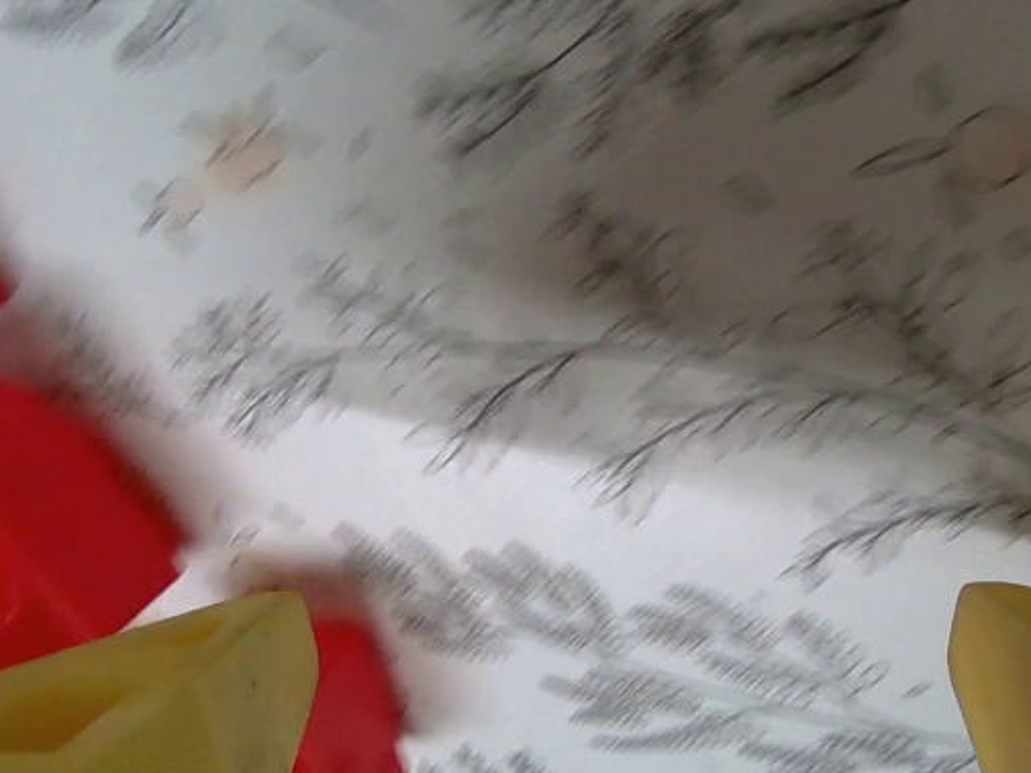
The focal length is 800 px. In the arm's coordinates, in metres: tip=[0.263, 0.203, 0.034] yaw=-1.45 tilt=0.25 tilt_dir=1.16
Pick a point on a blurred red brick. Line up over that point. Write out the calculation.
Blurred red brick: at (45, 519)
Where the gripper would land: (665, 517)
Gap right in the image ≈ -0.089 m
Gap up in the image ≈ 0.001 m
Image right, in the arm's axes = (cos(yaw), sin(yaw)) = (cos(-1.45), sin(-1.45)) = (0.121, -0.993)
Image up, in the arm's axes = (-sin(yaw), cos(yaw)) = (0.993, 0.121)
Move = gap right · image right + gap up · image up = -0.089 · (0.121, -0.993) + 0.001 · (0.993, 0.121) = (-0.010, 0.088) m
Target = tip + move = (0.263, 0.203) + (-0.010, 0.088) = (0.253, 0.291) m
Length of the move = √((-0.010)² + 0.088²) = 0.089 m
Lined up already (within 0.02 m)? 0.089 ≥ 0.02, so no
